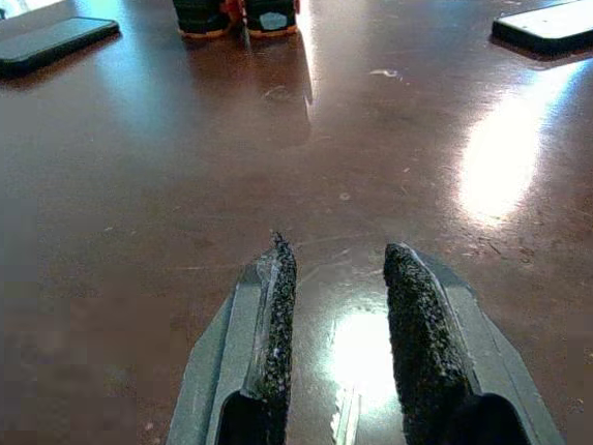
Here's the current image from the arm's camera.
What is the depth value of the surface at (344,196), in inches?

about 9.5 in

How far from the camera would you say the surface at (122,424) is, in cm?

about 14.4 cm

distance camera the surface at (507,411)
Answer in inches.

about 2.6 in

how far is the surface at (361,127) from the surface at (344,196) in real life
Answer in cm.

about 8.3 cm

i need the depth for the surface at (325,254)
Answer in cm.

about 20.6 cm

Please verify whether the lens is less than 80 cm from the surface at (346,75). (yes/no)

yes

